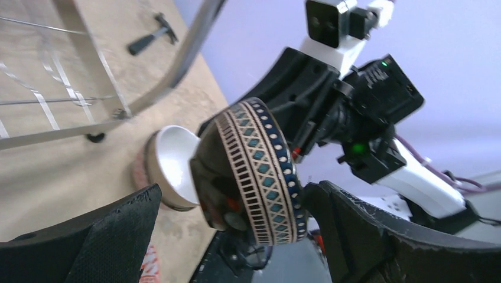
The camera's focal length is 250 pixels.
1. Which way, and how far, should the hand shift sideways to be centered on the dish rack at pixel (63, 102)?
Should be 219 millimetres left.
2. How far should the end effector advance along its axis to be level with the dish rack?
Approximately 156 millimetres.
